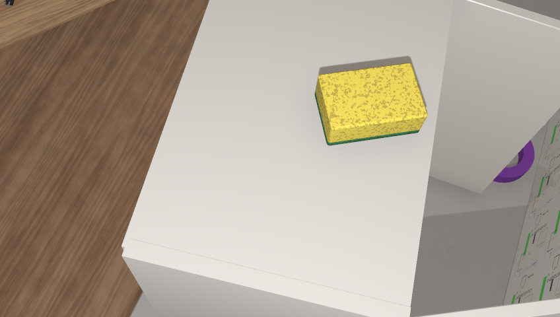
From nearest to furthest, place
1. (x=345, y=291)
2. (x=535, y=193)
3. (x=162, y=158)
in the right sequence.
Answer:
(x=345, y=291) < (x=162, y=158) < (x=535, y=193)

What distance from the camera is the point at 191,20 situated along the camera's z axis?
2027 millimetres

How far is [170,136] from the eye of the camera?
0.641 metres

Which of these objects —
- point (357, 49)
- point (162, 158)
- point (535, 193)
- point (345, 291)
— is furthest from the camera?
point (535, 193)

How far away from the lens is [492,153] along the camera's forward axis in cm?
100.3

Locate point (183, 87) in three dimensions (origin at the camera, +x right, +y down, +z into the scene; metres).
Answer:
(-0.102, -0.076, 0.666)

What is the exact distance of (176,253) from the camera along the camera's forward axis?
23.16 inches

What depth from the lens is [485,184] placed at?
1.096m

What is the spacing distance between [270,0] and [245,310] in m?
0.351

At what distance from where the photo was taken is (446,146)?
103.2cm

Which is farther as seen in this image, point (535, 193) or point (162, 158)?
point (535, 193)

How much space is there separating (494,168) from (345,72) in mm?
503

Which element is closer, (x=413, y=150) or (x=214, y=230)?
(x=214, y=230)

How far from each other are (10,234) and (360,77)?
1.361 metres

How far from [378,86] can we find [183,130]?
0.204 m

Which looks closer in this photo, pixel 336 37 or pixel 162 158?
pixel 162 158

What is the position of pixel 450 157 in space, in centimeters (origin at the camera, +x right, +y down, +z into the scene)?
(28.8, -0.2, 105.9)

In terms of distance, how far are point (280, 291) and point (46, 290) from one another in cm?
123.8

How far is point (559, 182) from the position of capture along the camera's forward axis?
1.537 metres

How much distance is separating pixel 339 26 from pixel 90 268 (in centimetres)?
119.6

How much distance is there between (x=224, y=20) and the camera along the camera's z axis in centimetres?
70.7

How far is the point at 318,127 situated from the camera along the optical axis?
655 millimetres

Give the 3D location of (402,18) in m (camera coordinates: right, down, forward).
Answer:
(0.141, -0.161, 0.722)
